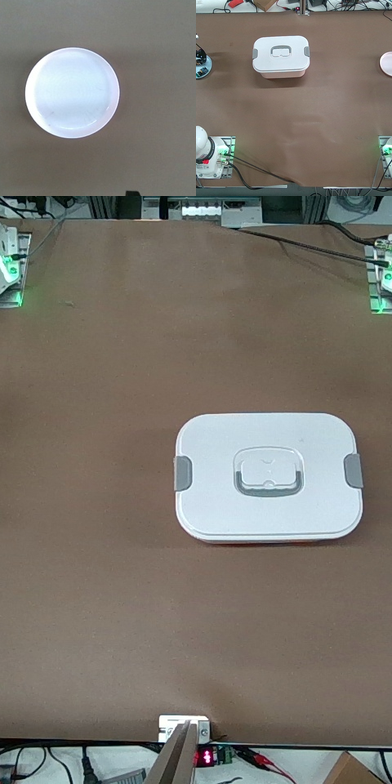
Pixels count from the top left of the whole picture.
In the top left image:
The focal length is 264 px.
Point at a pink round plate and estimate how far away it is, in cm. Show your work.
Location: (71, 92)
Opposite edges: (25, 93), (119, 93)
Apparent span = 119 − 25 = 94 px
True span ≈ 18.6 cm
Depth = focal length × true span ÷ apparent span = 264 × 18.6 ÷ 94 = 52.2 cm
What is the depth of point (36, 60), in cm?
51.5
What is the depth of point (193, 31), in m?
0.506
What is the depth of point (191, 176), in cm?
60.3
